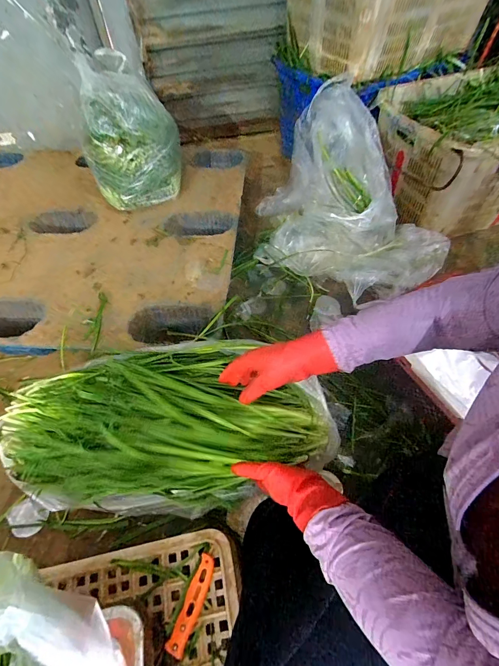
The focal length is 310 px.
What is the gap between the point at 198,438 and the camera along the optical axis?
0.50 meters

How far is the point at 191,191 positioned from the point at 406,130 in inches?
26.01

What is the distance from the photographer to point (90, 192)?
1.08 meters

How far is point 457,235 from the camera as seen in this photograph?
1063 mm

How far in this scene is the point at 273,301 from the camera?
3.163ft

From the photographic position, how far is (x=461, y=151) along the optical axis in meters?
0.79

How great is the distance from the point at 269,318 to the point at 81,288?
52.7 cm

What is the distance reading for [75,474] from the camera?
474 millimetres

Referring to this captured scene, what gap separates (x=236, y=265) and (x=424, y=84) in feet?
2.84

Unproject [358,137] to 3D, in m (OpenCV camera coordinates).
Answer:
(0.298, -0.537, 0.858)

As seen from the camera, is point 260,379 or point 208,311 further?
point 208,311

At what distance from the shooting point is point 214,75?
4.375ft

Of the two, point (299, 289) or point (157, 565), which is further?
point (299, 289)

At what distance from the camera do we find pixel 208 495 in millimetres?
498

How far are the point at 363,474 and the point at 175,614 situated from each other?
1.442 feet

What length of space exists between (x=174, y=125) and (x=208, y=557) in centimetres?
109.4

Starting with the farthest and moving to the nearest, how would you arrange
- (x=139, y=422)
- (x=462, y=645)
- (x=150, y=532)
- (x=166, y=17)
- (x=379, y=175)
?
(x=166, y=17)
(x=379, y=175)
(x=150, y=532)
(x=139, y=422)
(x=462, y=645)

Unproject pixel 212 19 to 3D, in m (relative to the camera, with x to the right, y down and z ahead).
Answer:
(-0.151, -1.274, 1.272)

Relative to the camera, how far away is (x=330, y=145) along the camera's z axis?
0.91 meters

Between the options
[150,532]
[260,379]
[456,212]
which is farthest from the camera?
[456,212]

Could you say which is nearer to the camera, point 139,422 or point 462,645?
point 462,645

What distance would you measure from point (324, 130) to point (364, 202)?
0.856 ft

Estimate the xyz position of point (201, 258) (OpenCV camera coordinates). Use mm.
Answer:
(-137, -212, 891)
